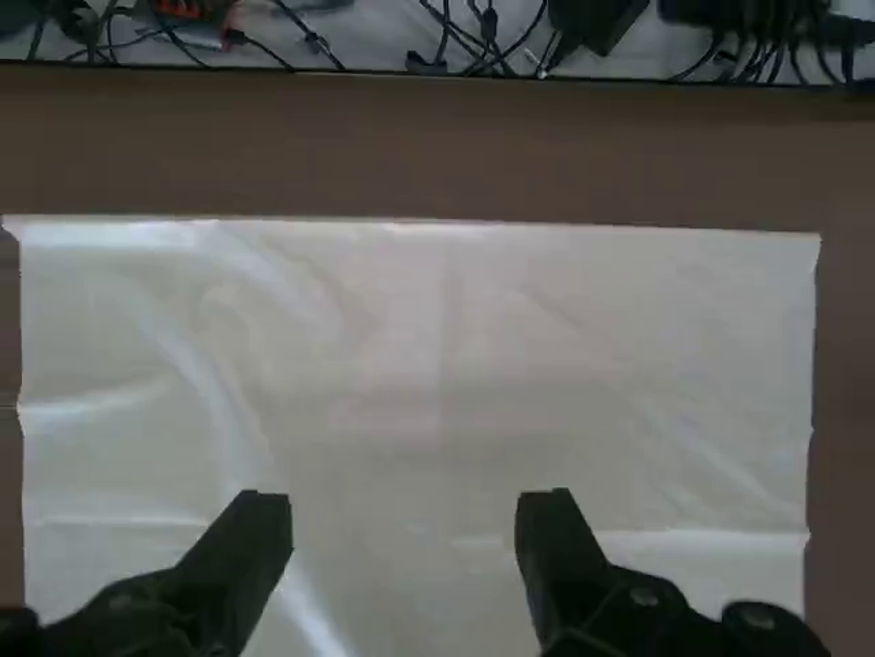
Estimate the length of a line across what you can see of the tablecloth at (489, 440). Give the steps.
Real span ≈ 90.6 cm
Endpoints: (25, 435), (807, 444)
Span in the image = √((807 - 25)² + (444 - 435)²) = 782 px
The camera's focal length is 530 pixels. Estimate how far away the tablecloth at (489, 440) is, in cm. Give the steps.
Distance from the camera = focal length × real span / span in the image = 530 × 90.6 / 782 = 61.4 cm
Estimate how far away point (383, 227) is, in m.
0.597
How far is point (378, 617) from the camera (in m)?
0.604
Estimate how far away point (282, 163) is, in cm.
58.9
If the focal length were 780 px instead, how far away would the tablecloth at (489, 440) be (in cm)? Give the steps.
Distance from the camera = focal length × real span / span in the image = 780 × 90.6 / 782 = 90.4 cm
